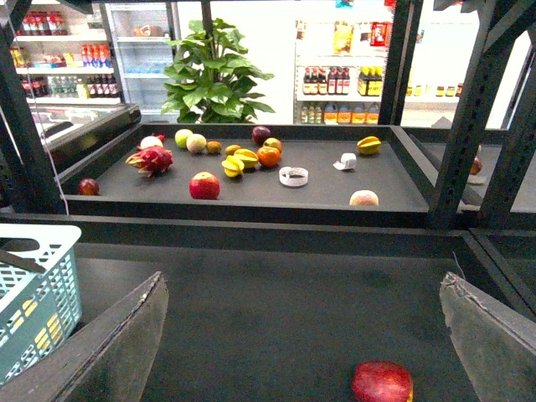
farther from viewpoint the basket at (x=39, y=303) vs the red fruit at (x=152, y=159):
red fruit
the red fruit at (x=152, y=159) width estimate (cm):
9
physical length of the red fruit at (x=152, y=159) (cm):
14
